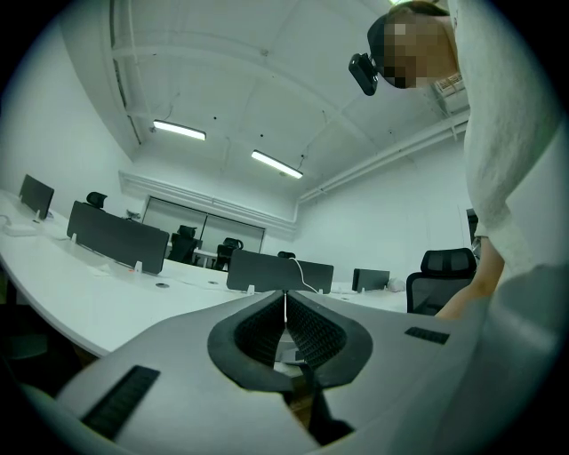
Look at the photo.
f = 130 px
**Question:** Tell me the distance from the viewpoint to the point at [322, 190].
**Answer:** I'd say 10.8ft.

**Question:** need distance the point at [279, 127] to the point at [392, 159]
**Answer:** They're about 7.1ft apart.

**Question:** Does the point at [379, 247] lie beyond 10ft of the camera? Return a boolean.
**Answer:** False

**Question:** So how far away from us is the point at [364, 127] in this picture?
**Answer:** Roughly 6.3ft.

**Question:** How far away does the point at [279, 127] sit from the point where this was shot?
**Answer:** Approximately 7.6ft.

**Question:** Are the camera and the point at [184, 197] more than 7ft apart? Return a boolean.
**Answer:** True

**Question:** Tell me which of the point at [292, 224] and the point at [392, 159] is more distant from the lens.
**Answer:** The point at [292, 224].

